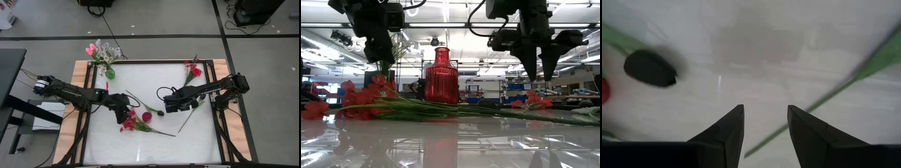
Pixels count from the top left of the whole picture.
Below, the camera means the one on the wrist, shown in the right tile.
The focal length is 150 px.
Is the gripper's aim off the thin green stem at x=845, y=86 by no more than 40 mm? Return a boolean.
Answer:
false
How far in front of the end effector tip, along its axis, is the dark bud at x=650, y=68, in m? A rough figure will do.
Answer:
0.04 m in the pointing direction.
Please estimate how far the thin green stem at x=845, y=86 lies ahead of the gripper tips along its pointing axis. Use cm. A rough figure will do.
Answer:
Approx. 8 cm.
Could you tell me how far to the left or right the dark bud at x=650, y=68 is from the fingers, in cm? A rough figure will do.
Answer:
About 11 cm to the left, I think.
